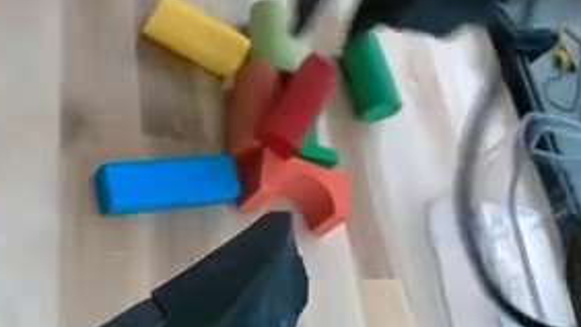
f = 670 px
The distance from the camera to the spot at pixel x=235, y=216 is 40 cm.
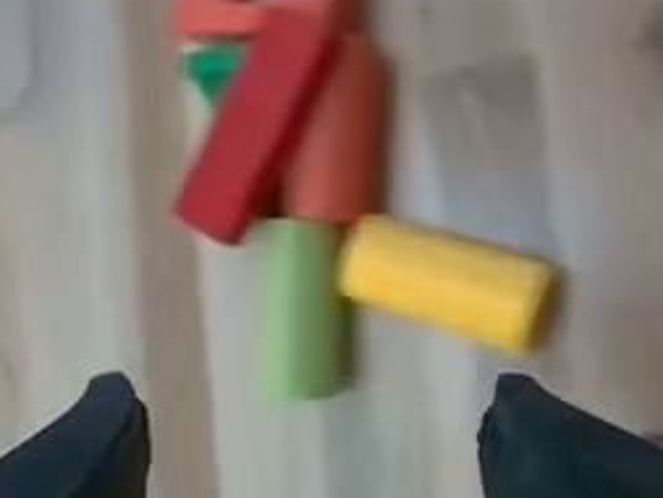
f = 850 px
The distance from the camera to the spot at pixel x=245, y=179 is 27 cm.
